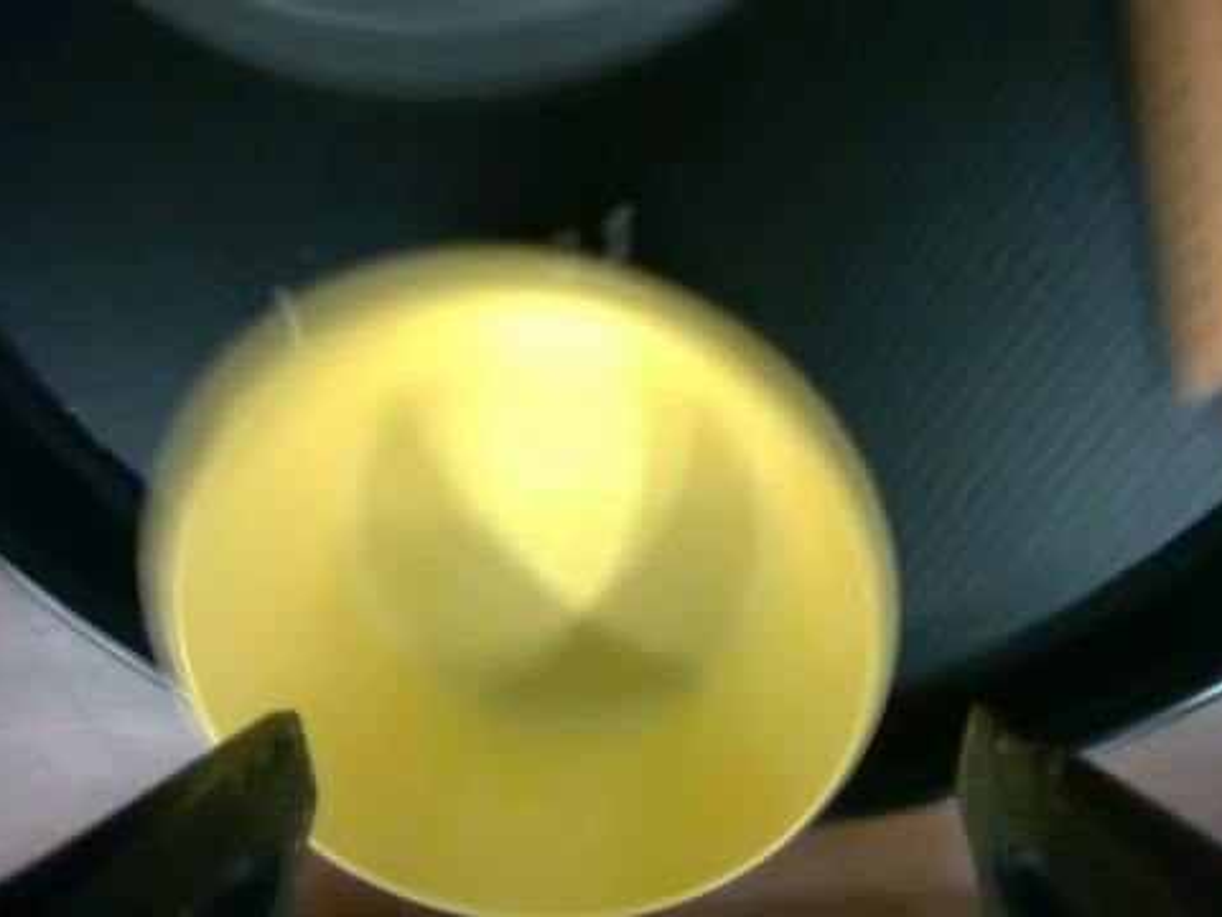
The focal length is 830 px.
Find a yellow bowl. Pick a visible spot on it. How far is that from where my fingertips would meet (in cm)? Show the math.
Where the fingertips would meet: at (635, 753), depth ≈ 9.5 cm
Yellow bowl: at (515, 561), depth ≈ 18.0 cm
Forward = object depth - fingertip depth = 18.0 - 9.5 = 8.5 cm
Right of the fingertips ≈ -2.7 cm
Down from the fingertips ≈ -1.2 cm
Straight-line distance = √(forward² + right² + down²) = √(8.5² + (-2.7)² + (-1.2)²) = 9.0 cm
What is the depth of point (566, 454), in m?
0.172
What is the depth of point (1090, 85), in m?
0.144
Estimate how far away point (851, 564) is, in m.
0.140
